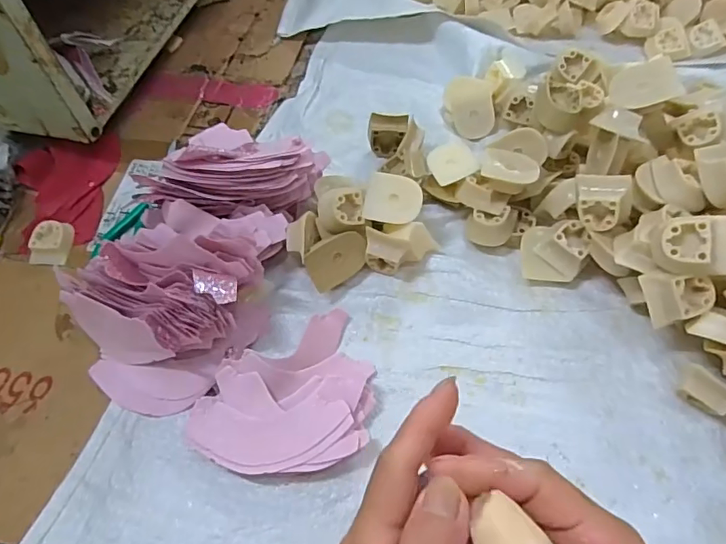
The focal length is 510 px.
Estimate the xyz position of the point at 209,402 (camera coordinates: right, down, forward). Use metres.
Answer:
(-0.118, 0.100, 0.396)

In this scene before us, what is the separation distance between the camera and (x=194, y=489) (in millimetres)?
374

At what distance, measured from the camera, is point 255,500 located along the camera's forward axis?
0.37 metres

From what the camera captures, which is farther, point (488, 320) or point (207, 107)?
point (207, 107)

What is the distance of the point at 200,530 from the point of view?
358mm

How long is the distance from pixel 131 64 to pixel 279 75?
0.560ft

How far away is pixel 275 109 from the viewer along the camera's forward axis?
1.936 ft

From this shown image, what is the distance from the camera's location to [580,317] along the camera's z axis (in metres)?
0.44

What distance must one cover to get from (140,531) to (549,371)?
0.32 meters

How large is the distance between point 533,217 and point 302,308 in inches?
9.02

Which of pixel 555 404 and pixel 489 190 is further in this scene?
pixel 489 190

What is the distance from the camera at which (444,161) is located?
487 mm

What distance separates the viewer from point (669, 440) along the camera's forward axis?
0.38 metres

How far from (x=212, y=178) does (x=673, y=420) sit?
40.8 centimetres

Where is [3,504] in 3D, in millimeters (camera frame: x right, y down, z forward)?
(-255, 164, 367)

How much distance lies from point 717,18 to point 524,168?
1.274ft

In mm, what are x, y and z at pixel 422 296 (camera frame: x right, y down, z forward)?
(52, 21, 455)

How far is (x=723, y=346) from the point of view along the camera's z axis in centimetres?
37.2

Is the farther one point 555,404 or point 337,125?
point 337,125

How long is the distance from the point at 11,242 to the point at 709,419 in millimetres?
637

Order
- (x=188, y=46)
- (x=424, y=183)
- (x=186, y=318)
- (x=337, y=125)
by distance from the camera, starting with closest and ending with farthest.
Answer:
(x=186, y=318) → (x=424, y=183) → (x=337, y=125) → (x=188, y=46)

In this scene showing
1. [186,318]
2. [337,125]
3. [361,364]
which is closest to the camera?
[186,318]

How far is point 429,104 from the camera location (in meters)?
0.56
